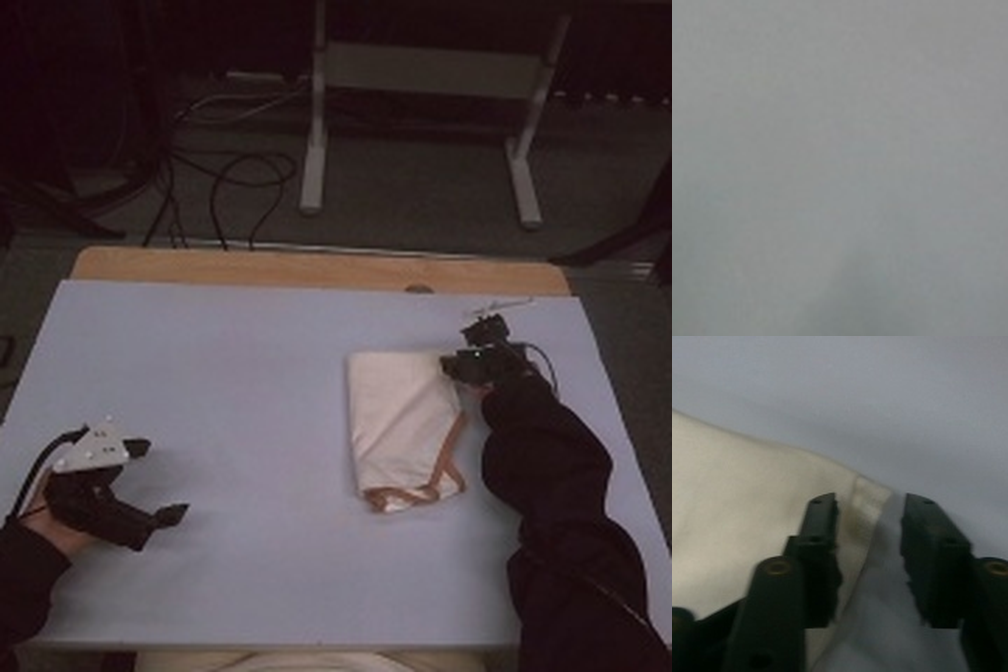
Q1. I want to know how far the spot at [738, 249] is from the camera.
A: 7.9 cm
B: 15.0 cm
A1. B

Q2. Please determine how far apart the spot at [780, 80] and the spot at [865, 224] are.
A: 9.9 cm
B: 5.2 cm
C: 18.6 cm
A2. B

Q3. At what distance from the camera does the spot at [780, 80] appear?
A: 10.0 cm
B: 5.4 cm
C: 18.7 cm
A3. C

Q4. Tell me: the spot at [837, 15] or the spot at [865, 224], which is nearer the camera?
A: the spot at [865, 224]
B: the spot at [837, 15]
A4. A

